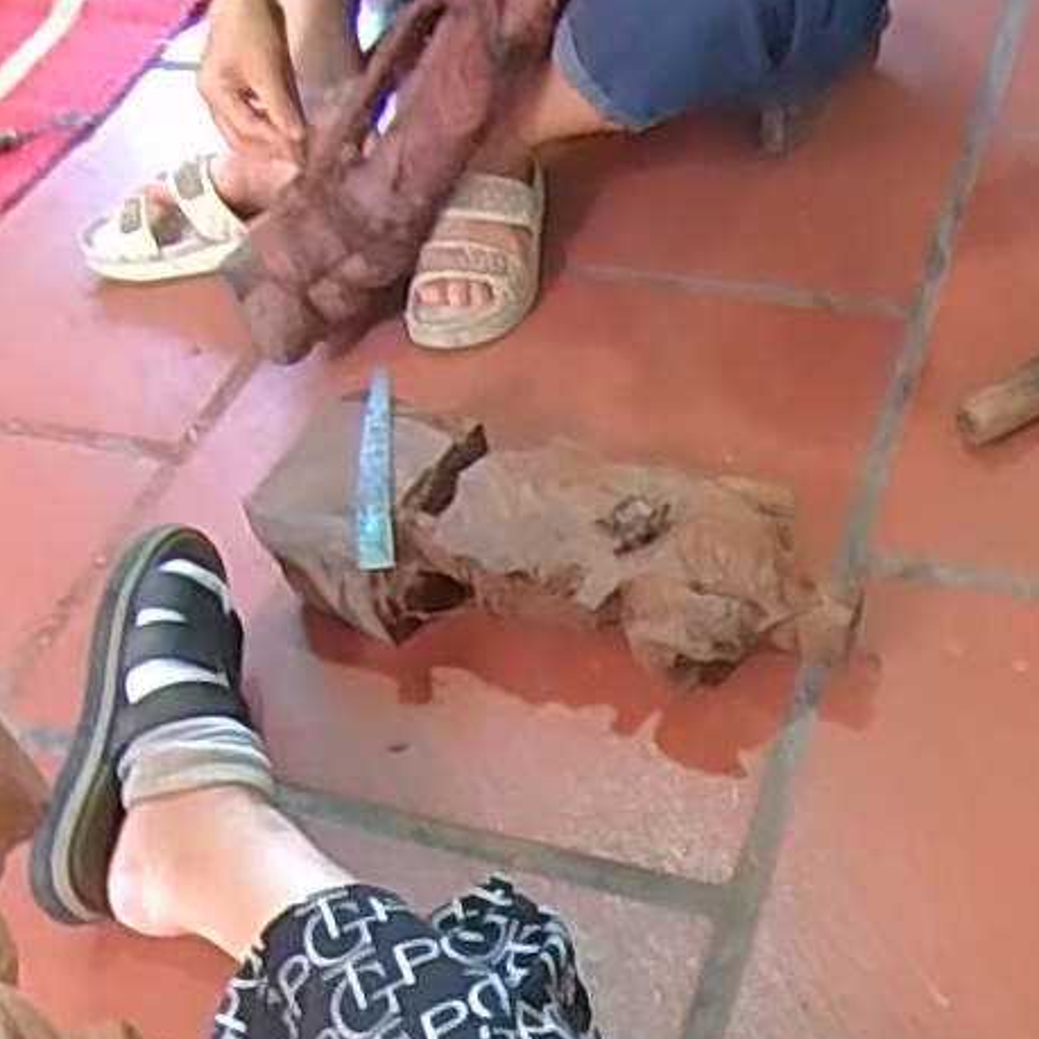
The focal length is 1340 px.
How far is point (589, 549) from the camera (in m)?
0.803
